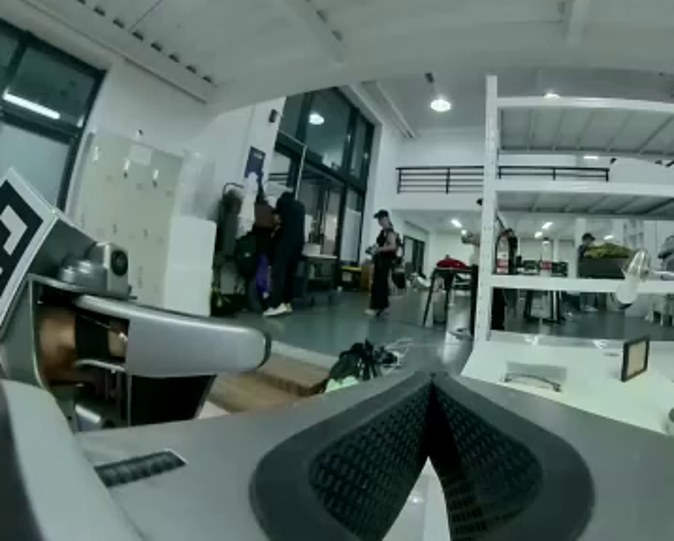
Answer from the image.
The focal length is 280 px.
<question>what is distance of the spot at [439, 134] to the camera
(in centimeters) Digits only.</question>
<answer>575.6</answer>
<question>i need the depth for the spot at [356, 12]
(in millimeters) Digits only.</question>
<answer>1673</answer>
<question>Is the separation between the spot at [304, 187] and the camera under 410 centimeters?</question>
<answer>no</answer>
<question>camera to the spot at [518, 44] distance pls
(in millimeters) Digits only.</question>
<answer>1357</answer>
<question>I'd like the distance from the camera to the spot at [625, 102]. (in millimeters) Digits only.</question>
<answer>668</answer>
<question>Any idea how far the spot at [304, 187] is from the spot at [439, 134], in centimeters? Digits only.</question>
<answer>334.4</answer>
